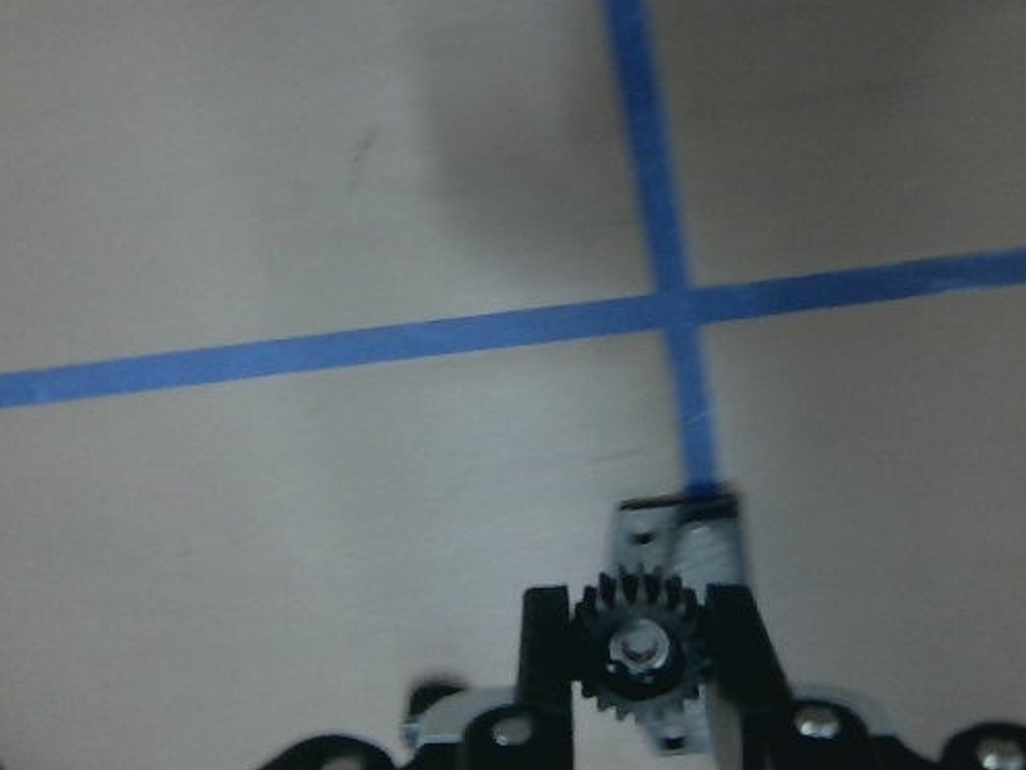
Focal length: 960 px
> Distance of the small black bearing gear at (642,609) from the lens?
Approximately 148 millimetres.
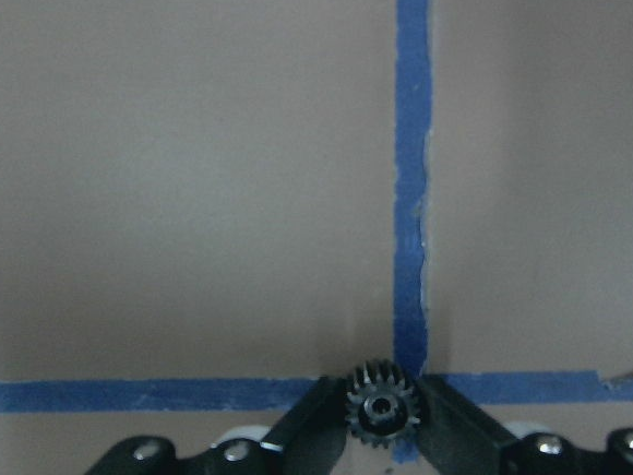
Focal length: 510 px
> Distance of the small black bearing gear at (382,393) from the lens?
Approximately 139 millimetres.
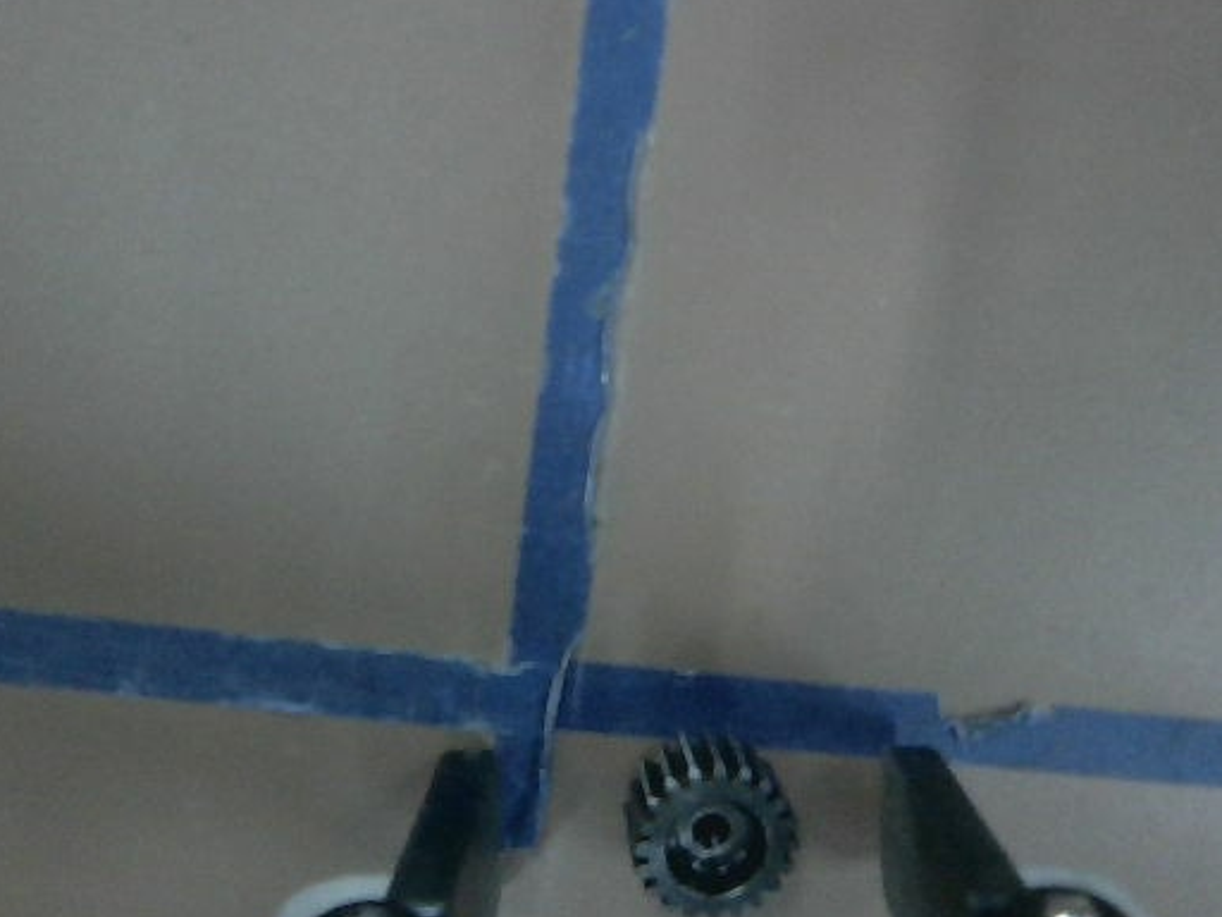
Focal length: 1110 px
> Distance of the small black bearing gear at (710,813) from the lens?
Approximately 147 millimetres.
